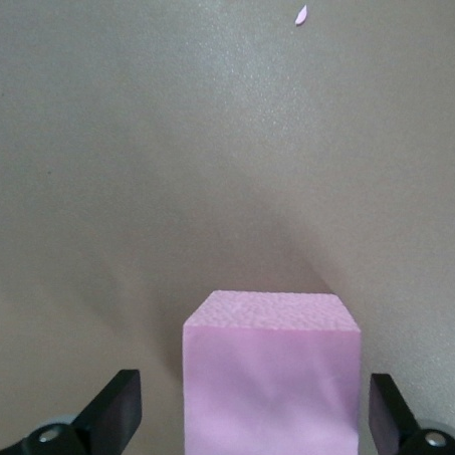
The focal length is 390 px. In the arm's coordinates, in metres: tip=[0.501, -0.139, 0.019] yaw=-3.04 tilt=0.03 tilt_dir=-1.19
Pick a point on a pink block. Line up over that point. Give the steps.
Pink block: pixel (268, 393)
Where the gripper would land: (255, 392)
Gap right in the image ≈ 0.006 m
Gap up in the image ≈ 0.014 m
Image right, in the arm's axes = (cos(yaw), sin(yaw)) = (cos(-3.04), sin(-3.04)) = (-0.995, -0.101)
Image up, in the arm's axes = (-sin(yaw), cos(yaw)) = (0.101, -0.995)
Move = gap right × image right + gap up × image up = 0.006 × (-0.995, -0.101) + 0.014 × (0.101, -0.995) = (-0.005, -0.015) m
Target = tip + move = (0.501, -0.139) + (-0.005, -0.015) = (0.496, -0.154) m
Distance to move = √((-0.005)² + (-0.015)²) = 0.016 m
Lined up to begin with (within 0.02 m)? 0.016 < 0.02, so yes
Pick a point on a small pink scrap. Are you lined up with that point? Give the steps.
Small pink scrap: pixel (300, 16)
Where the gripper would land: (255, 392)
Gap right in the image ≈ 0.022 m
Gap up in the image ≈ 0.165 m
Image right, in the arm's axes = (cos(yaw), sin(yaw)) = (cos(-3.04), sin(-3.04)) = (-0.995, -0.101)
Image up, in the arm's axes = (-sin(yaw), cos(yaw)) = (0.101, -0.995)
Move = gap right × image right + gap up × image up = 0.022 × (-0.995, -0.101) + 0.165 × (0.101, -0.995) = (-0.005, -0.166) m
Target = tip + move = (0.501, -0.139) + (-0.005, -0.166) = (0.496, -0.305) m
Distance to move = √((-0.005)² + (-0.166)²) = 0.166 m
Lined up (within 0.02 m)? 0.166 ≥ 0.02, so no
